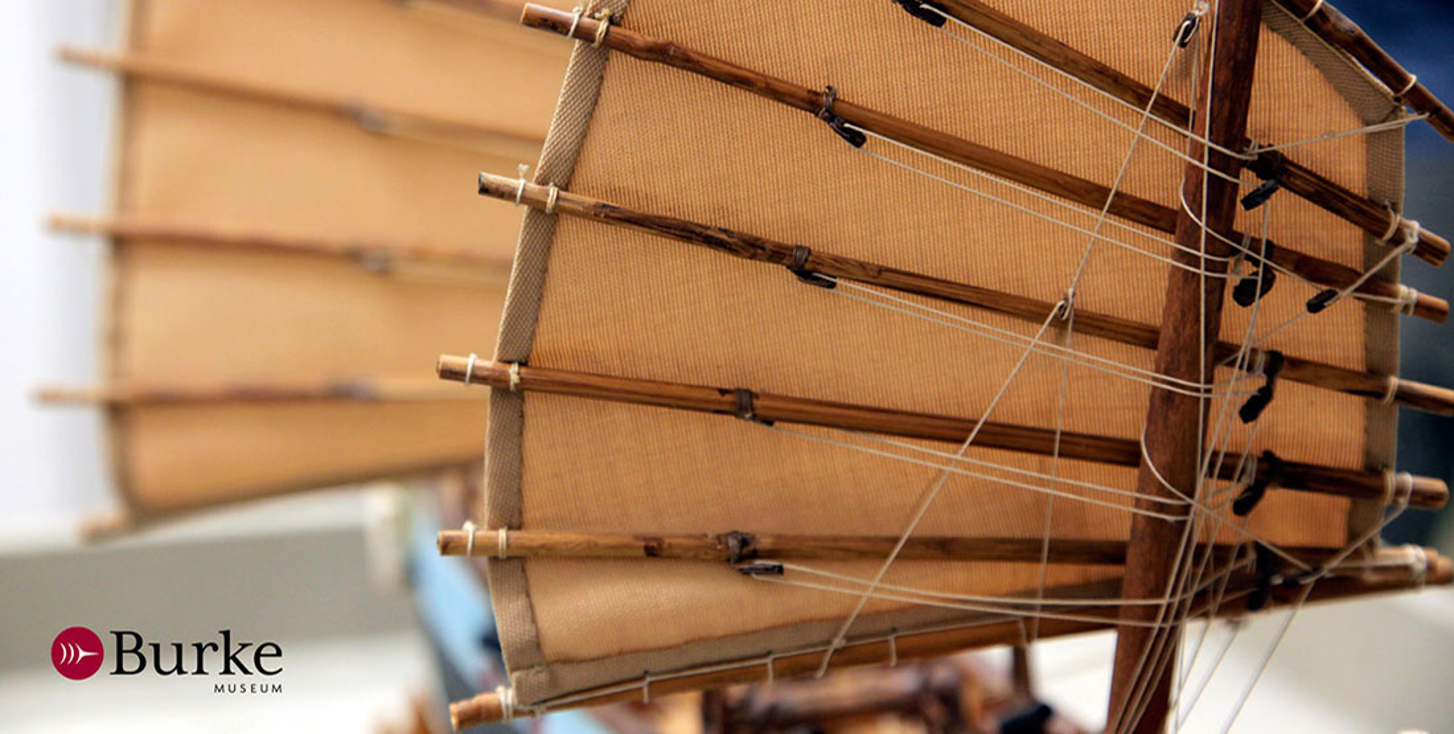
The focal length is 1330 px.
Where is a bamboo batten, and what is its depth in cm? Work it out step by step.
Pixel: (803, 544)
Edges: (439, 544), (1334, 552)
Size in the image = sqrt((1334 - 439)^2 + (552 - 544)^2) = 895 px
Real size: about 20.0 cm
Distance = focal length * real size / size in the image = 1330 * 20.0 / 895 = 29.7 cm
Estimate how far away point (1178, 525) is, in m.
0.305
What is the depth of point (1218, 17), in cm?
27.8
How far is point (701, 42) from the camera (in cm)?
27.5
